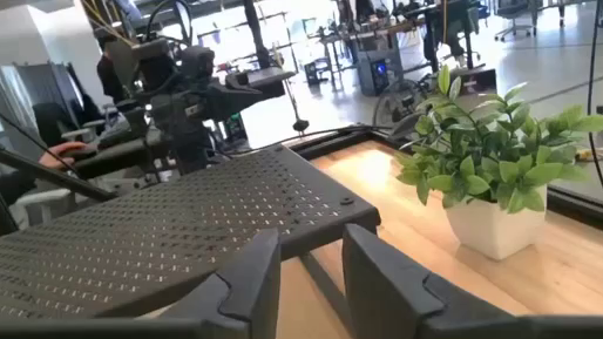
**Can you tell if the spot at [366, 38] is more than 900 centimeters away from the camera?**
No

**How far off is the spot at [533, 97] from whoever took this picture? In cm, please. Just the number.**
353.1

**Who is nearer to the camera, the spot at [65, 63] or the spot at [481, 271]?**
spot at [481, 271]

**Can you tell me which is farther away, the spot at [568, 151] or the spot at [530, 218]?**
spot at [530, 218]

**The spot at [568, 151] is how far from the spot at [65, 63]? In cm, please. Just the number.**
534.3

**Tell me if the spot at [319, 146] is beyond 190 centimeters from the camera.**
No

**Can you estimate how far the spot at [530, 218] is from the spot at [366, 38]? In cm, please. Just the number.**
431.0

